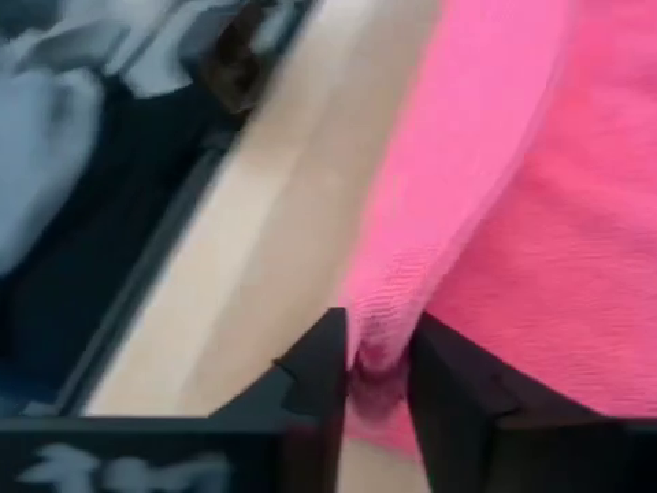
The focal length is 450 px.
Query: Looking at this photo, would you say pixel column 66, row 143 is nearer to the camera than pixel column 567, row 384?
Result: No
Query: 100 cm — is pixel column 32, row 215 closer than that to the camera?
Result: Yes
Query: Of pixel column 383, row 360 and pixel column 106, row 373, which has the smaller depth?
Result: It looks like pixel column 383, row 360 is nearer.
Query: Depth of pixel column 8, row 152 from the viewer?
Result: Roughly 50 cm from the viewpoint.
